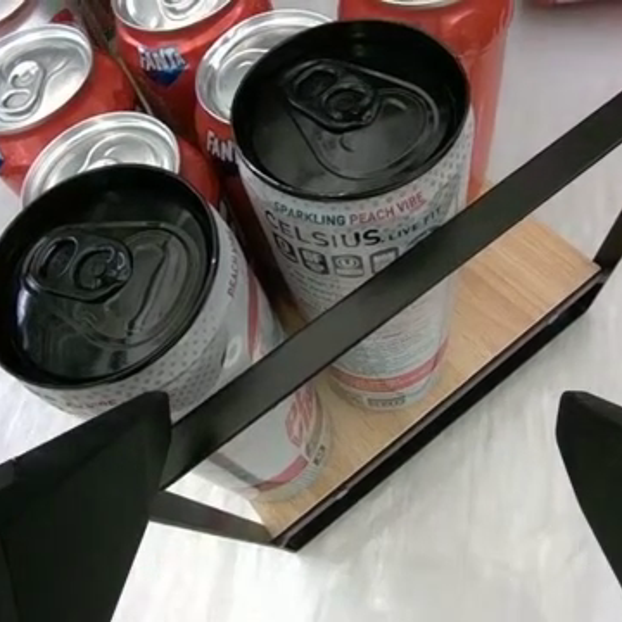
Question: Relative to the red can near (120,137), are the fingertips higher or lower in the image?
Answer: In the image, the fingertips appear lower than the red can near (120,137).

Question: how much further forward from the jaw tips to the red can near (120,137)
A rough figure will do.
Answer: Around 93 mm forward.

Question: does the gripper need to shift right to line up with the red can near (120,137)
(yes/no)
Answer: No

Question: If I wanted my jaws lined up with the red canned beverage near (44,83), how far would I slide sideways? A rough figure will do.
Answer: Roughly 106 mm left.

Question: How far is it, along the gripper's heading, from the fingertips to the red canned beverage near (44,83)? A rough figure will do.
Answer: About 122 mm.

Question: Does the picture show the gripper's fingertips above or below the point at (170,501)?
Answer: The gripper's fingertips appear above the point at (170,501) in the picture.

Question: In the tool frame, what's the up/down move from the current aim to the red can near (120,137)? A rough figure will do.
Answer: The red can near (120,137) is 48 mm up.

